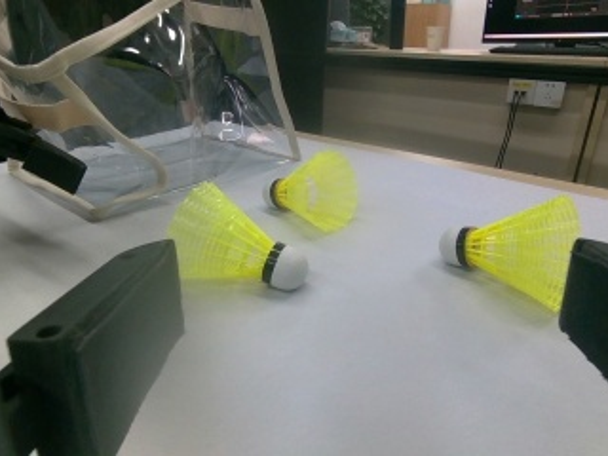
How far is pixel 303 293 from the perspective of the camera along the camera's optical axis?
9.98 inches

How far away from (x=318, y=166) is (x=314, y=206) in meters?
0.036

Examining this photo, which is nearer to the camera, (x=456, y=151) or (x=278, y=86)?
(x=278, y=86)

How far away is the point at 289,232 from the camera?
331 millimetres

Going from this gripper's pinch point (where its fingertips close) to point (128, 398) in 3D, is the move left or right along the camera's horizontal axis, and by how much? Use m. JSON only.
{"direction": "left", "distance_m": 0.045}

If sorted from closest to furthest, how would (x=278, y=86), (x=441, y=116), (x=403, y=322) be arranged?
(x=403, y=322)
(x=278, y=86)
(x=441, y=116)

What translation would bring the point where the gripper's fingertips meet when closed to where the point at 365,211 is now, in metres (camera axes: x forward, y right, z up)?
(0.251, 0.038, 0.021)

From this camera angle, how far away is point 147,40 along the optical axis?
0.340 meters

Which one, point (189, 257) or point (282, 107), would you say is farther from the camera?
point (282, 107)

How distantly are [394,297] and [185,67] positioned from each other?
0.916 ft

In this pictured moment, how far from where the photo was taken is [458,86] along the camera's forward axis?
1.420m

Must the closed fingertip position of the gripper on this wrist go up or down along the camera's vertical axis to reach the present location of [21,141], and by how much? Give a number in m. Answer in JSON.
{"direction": "up", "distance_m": 0.065}

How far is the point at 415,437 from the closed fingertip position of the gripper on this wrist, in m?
0.094

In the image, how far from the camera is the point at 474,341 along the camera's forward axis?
206mm

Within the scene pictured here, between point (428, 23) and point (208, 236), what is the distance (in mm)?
1817

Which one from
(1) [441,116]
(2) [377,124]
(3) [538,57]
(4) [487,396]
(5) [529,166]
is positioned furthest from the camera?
(2) [377,124]

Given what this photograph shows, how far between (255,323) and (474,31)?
73.61 inches

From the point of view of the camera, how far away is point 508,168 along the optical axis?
55.11 inches

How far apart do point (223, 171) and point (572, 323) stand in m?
0.417

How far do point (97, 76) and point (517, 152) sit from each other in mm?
1379

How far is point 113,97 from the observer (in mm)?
339

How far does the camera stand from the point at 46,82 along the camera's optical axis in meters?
0.299

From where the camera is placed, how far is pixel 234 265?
0.812 ft

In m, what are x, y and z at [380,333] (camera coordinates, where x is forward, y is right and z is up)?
(0.216, 0.041, -0.056)

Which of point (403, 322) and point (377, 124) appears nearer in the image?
point (403, 322)

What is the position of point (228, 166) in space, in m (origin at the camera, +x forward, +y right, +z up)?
(0.468, -0.083, 0.069)

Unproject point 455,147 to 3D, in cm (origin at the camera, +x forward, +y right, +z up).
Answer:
(150.4, 56.5, 30.2)
